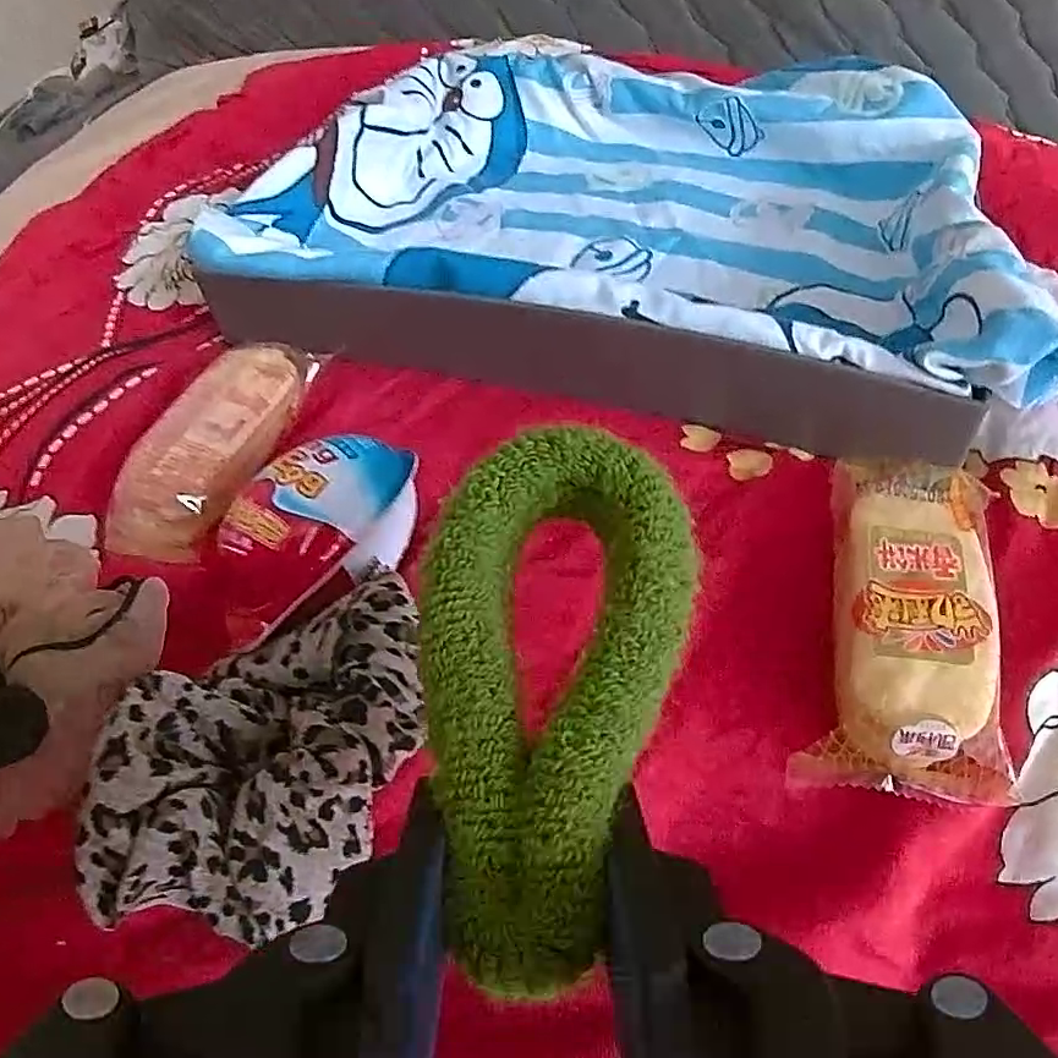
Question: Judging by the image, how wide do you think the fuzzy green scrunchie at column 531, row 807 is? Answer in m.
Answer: 0.035 m.

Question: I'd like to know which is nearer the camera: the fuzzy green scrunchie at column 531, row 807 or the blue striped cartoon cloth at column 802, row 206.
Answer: The fuzzy green scrunchie.

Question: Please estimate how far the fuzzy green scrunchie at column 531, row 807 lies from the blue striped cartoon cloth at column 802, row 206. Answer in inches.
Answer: 12.6 in.

